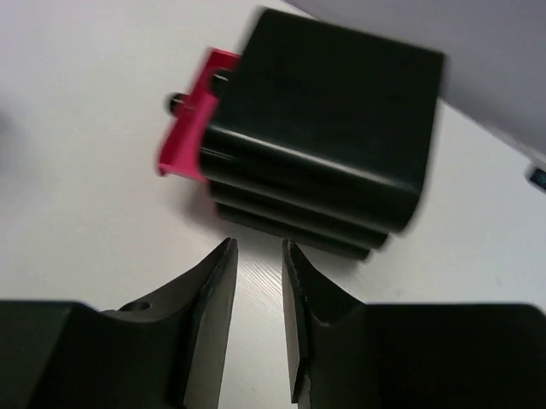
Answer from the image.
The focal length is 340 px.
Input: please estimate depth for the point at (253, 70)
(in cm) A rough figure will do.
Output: Its depth is about 29 cm.
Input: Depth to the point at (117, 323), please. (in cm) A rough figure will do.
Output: About 4 cm from the camera.
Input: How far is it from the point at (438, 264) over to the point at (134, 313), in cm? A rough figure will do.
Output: About 43 cm apart.
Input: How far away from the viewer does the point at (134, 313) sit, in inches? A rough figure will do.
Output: It's about 3 in away.
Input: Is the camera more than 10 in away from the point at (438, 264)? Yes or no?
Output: Yes.
